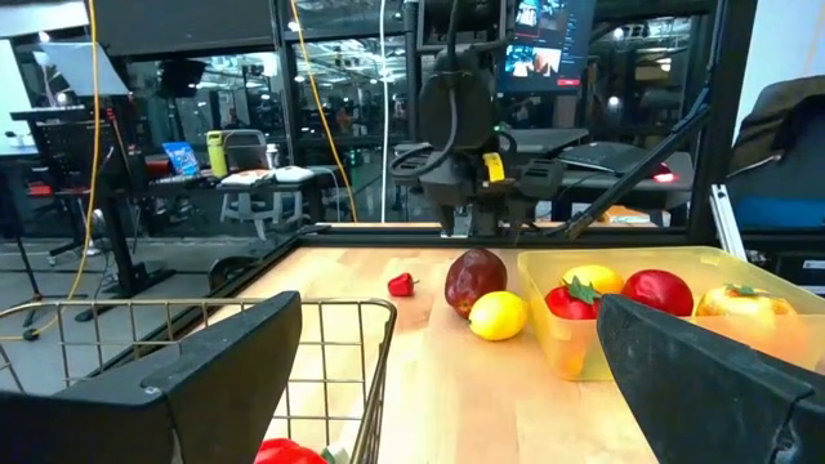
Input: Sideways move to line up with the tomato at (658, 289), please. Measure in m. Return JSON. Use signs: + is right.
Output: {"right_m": 0.231}
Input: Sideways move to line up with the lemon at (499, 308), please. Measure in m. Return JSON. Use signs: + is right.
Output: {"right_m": 0.078}
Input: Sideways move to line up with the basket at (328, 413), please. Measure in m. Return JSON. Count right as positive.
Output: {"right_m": -0.084}
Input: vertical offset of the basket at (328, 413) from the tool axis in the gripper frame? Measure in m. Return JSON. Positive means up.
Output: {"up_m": -0.198}
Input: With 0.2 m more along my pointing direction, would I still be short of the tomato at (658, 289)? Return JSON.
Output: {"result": true}
